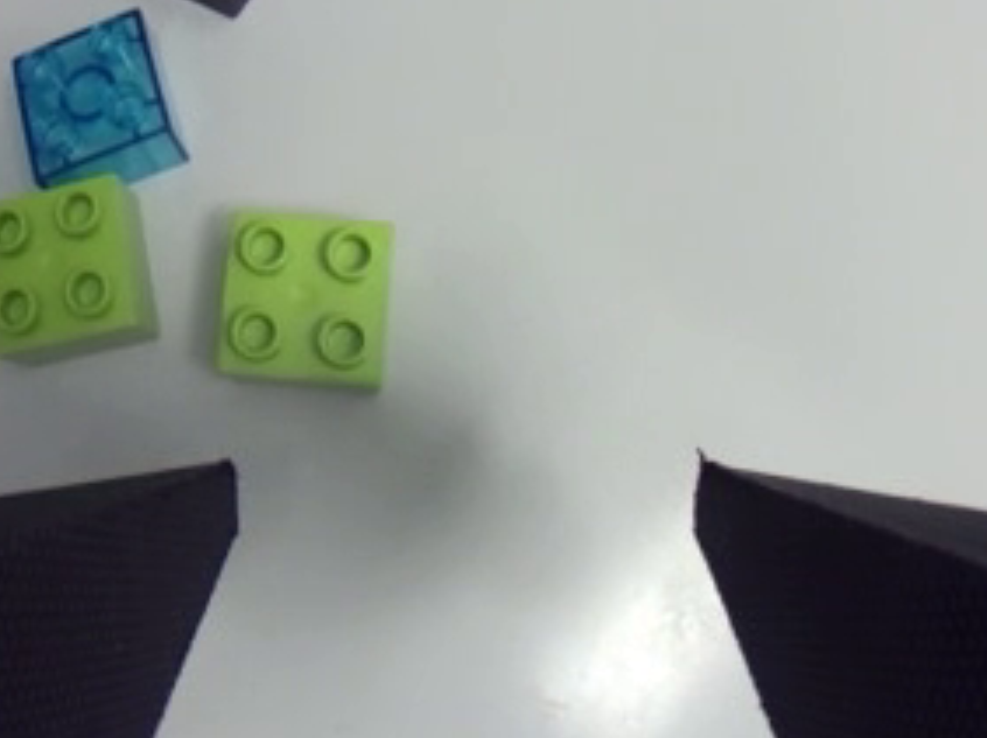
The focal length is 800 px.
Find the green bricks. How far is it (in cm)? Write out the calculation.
Location: (306, 292)
Edge pixels: (297, 384), (311, 213)
Size in pixels = sqrt((311 - 297)**2 + (384 - 213)**2) = 172 px
Physical size ~ 3.2 cm
Depth = focal length * physical size / size in pixels = 800 * 3.2 / 172 = 14.9 cm
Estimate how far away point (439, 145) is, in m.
0.175
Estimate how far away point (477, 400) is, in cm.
16.5
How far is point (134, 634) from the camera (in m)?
0.077
